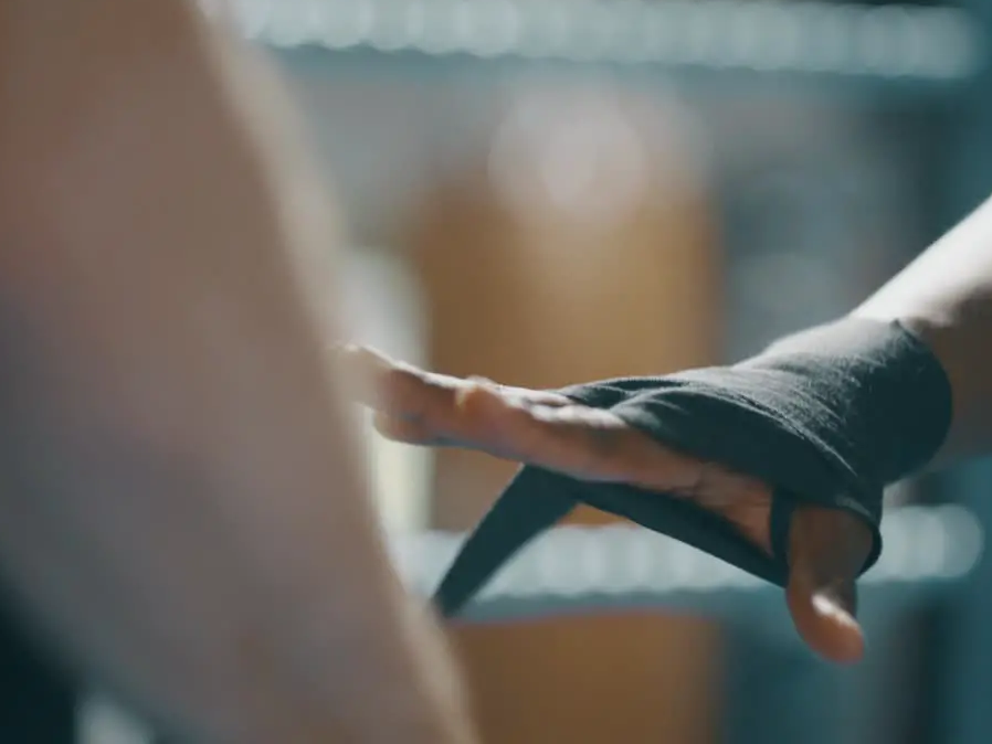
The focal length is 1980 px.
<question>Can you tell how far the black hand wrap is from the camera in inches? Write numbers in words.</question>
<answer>Twenty-six inches.</answer>
